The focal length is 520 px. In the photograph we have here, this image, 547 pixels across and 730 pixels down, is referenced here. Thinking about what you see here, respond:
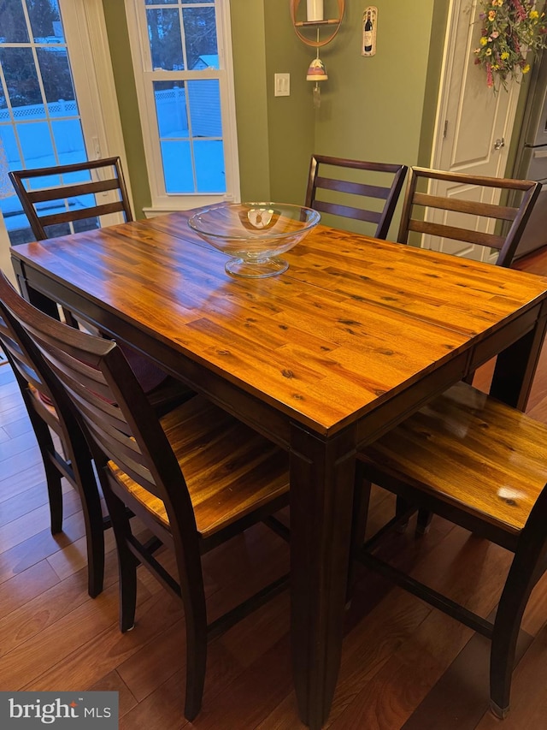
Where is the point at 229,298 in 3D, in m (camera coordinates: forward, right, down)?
(1.39, -0.12, -0.18)

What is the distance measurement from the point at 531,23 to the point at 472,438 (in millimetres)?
3013

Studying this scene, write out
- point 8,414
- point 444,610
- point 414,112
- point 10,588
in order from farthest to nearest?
1. point 414,112
2. point 8,414
3. point 10,588
4. point 444,610

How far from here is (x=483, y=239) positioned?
175cm

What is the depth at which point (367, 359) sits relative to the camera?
1.06m

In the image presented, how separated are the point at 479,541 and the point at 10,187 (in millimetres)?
2814

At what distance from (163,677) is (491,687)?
807 millimetres

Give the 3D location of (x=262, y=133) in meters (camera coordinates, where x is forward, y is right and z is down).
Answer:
(3.16, -0.06, -1.40)

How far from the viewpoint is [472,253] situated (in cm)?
380

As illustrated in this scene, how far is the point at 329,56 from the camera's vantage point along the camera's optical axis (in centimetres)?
321

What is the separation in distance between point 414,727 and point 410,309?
3.25 ft

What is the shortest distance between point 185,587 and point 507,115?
12.4ft

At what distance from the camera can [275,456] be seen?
1.28 meters

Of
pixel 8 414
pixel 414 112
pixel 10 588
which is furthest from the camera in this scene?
pixel 414 112

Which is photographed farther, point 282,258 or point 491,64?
point 491,64

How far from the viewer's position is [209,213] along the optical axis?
6.33ft

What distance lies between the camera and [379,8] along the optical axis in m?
2.88

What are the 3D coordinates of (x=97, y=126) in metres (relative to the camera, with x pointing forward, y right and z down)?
(3.07, -1.04, -1.40)

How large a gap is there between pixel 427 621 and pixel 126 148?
3.00 metres

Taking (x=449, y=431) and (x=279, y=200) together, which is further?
(x=279, y=200)

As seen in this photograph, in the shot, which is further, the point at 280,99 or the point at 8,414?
the point at 280,99

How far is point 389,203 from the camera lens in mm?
2014

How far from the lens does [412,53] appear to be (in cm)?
284
